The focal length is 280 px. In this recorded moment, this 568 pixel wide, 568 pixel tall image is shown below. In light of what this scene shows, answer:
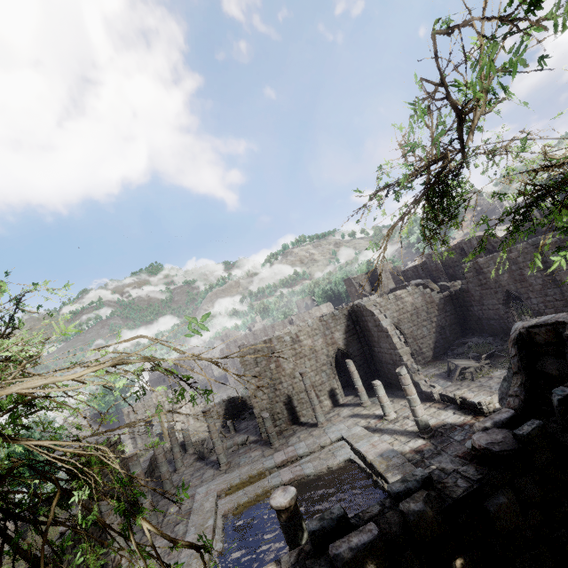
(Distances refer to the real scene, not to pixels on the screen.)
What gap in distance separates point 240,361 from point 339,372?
597 inches

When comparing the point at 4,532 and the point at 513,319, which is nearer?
the point at 4,532

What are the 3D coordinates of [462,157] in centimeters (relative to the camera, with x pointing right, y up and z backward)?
(159, 112, -252)

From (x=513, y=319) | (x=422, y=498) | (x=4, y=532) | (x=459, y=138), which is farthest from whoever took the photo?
(x=513, y=319)

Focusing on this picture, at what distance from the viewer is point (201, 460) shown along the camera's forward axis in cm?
2180

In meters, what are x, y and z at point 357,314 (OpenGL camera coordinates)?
(6.13, -2.56, -23.77)

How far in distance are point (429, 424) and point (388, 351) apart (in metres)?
6.98

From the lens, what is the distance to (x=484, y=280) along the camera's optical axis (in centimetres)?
2231

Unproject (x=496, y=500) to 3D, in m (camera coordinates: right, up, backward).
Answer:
(2.70, -2.75, -3.60)

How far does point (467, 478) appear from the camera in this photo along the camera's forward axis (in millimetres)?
3863

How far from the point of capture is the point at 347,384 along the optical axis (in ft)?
84.7

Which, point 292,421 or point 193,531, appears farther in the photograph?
point 292,421

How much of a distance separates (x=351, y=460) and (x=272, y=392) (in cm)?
889

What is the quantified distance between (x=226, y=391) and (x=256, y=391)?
154ft

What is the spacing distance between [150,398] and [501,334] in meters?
40.2

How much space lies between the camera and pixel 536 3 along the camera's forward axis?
105cm

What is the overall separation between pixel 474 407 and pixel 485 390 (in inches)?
118

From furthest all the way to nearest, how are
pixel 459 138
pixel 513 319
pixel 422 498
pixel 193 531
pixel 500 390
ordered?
pixel 513 319 > pixel 193 531 > pixel 500 390 > pixel 422 498 > pixel 459 138

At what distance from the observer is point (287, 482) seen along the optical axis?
14.7 metres

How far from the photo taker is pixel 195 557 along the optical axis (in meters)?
10.8

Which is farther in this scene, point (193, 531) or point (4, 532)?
point (193, 531)

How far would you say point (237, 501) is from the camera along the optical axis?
14.6 metres

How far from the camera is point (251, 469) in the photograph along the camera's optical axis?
1612cm
